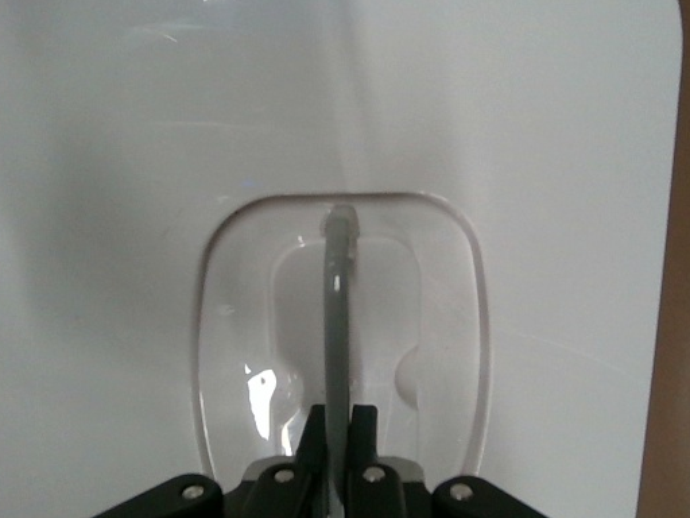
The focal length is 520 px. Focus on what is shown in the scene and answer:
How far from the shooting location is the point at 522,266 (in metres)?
0.244

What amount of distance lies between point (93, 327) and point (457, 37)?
0.205 meters

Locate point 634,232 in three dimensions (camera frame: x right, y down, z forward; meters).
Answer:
(0.139, -0.013, 0.242)

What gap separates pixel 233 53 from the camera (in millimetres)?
216

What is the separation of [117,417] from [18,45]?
163 mm

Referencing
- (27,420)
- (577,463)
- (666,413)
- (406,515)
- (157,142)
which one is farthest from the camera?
(666,413)

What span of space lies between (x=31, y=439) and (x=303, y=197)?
16.6 centimetres

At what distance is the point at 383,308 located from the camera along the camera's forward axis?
0.238m

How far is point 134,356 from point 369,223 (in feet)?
0.406

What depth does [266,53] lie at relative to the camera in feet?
0.710

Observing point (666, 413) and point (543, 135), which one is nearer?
point (543, 135)

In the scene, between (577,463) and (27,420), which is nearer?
(27,420)

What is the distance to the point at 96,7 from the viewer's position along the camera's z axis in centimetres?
21.3

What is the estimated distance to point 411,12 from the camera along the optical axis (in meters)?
0.214

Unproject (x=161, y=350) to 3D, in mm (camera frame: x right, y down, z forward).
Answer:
(-83, 41, 242)

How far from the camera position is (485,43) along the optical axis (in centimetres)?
21.9

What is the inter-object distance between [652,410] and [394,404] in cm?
33.8

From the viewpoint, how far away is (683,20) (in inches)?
15.00

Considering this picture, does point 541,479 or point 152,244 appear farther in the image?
point 541,479

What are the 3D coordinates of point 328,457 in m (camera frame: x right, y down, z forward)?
(-0.004, 0.054, 0.141)

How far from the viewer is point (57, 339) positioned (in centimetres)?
24.1

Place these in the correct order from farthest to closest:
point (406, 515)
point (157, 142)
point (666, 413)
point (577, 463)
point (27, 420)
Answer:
point (666, 413), point (577, 463), point (27, 420), point (157, 142), point (406, 515)

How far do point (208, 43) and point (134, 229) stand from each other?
0.277 ft
